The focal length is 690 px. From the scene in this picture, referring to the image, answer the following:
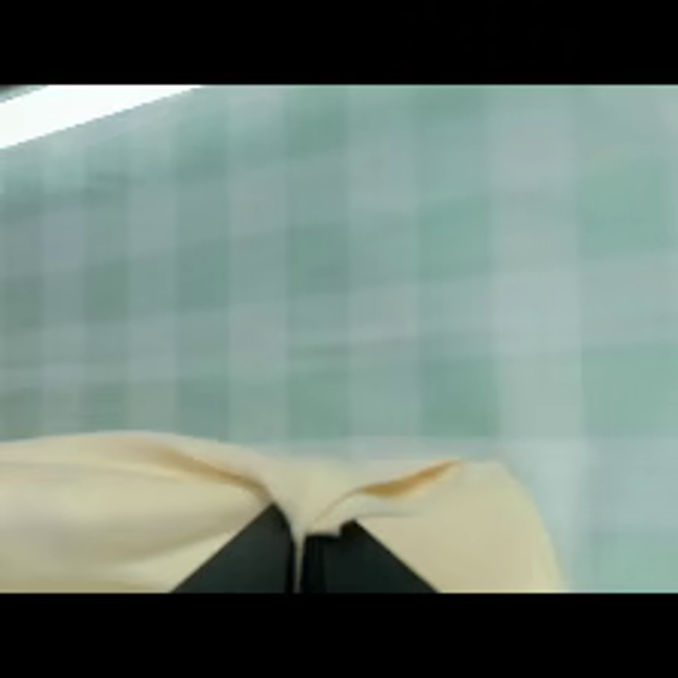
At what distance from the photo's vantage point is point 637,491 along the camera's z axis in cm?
32.2

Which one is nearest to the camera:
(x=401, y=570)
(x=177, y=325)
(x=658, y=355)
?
(x=401, y=570)

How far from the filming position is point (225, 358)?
1.404 feet

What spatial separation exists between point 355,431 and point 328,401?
2.4cm

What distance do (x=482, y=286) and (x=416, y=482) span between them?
109mm

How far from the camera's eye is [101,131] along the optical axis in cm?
48.0

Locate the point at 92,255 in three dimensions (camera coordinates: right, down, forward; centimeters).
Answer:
(-14.0, -8.4, 48.0)

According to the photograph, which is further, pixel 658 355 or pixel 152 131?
pixel 152 131

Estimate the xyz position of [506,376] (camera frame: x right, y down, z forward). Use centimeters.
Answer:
(10.8, 0.0, 35.2)

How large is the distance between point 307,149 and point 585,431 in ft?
0.725

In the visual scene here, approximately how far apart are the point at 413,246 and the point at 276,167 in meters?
0.101

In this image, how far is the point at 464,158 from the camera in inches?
14.44

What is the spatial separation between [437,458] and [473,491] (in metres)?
0.025

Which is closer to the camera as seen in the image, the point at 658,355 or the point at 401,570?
the point at 401,570

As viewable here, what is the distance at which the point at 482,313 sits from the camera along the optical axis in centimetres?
35.9

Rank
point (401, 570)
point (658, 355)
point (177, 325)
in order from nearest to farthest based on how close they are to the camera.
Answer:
point (401, 570) < point (658, 355) < point (177, 325)

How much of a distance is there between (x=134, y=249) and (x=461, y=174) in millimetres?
219

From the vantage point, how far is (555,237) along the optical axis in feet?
1.133

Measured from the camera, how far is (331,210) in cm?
40.1

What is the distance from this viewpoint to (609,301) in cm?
33.3

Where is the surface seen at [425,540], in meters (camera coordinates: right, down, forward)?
(0.067, 0.084, 0.358)

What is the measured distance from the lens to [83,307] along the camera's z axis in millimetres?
482

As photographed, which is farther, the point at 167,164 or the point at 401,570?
the point at 167,164
